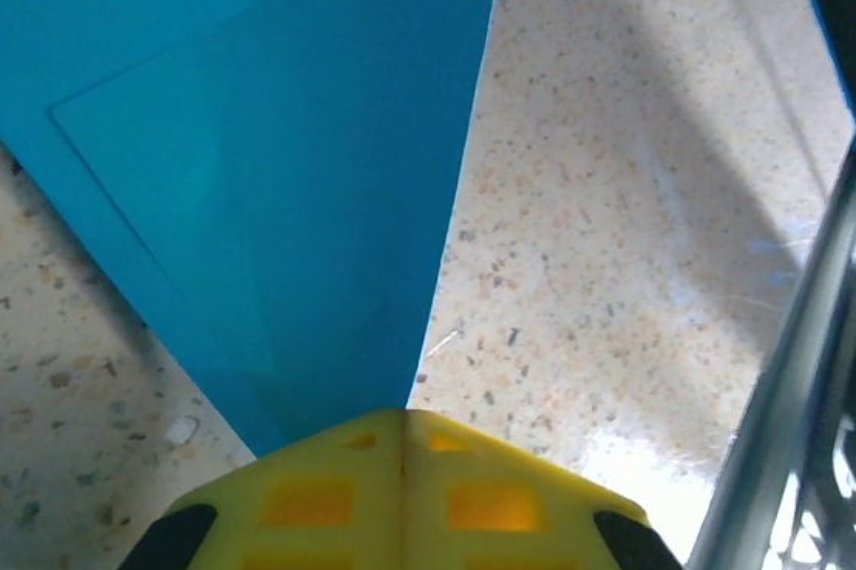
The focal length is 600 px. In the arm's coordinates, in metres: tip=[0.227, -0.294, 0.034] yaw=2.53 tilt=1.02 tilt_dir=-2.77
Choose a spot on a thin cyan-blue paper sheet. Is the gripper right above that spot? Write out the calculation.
Thin cyan-blue paper sheet: at (224, 51)
Where the gripper would land: (315, 441)
Gap right in the image ~ -0.029 m
Gap up in the image ~ 0.064 m
Image right, in the arm's axes = (cos(yaw), sin(yaw)) = (cos(2.53), sin(2.53)) = (-0.819, 0.574)
Image up, in the arm's axes = (-sin(yaw), cos(yaw)) = (-0.574, -0.819)
Move = gap right * image right + gap up * image up = -0.029 * (-0.819, 0.574) + 0.064 * (-0.574, -0.819) = (-0.013, -0.069) m
Goal = tip + move = (0.227, -0.294) + (-0.013, -0.069) = (0.214, -0.363) m
Distance to move = sqrt((-0.013)**2 + (-0.069)**2) = 0.070 m
Lined up (within 0.02 m)? 0.070 >= 0.02, so no
